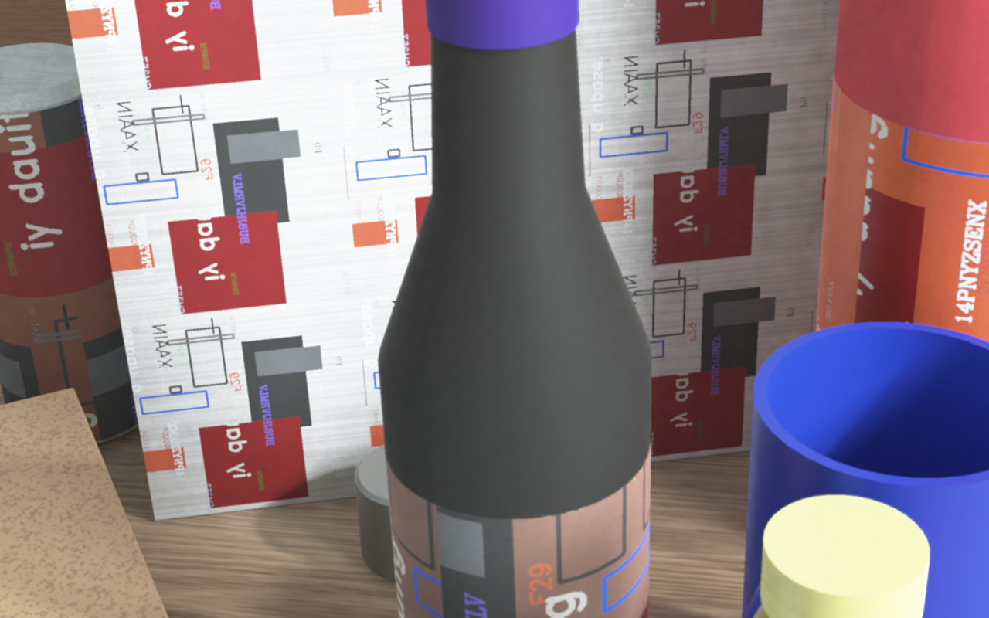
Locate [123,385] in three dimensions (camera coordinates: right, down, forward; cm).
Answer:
(-12.9, 2.6, 57.2)

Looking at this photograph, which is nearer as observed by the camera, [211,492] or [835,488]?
[835,488]

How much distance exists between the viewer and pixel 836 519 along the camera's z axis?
311 mm

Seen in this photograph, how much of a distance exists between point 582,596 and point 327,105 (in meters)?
0.182

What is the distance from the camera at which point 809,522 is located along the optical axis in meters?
0.311

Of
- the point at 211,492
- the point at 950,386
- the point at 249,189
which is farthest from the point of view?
the point at 211,492

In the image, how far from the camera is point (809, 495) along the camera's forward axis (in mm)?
369

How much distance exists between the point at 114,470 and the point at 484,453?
26.3 centimetres

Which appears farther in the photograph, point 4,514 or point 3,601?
point 4,514

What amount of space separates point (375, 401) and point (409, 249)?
0.182 feet

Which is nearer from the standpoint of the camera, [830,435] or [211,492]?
[830,435]

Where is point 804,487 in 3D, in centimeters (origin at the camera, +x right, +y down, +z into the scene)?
(6.9, 4.0, 36.9)

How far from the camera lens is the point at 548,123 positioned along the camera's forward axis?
321mm

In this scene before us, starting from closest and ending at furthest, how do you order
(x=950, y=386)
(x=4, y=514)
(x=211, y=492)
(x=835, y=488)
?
(x=835, y=488), (x=950, y=386), (x=4, y=514), (x=211, y=492)

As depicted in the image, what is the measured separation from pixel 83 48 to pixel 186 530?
0.165 meters

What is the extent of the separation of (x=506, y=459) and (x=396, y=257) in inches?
6.93

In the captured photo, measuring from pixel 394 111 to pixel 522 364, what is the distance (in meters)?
0.168

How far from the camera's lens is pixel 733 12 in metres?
0.483

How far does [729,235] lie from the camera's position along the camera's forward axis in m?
0.520

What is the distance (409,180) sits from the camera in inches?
19.46

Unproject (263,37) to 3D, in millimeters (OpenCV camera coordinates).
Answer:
(-65, -77, 466)

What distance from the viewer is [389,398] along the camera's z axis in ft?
1.157

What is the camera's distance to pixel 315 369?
52.2 centimetres
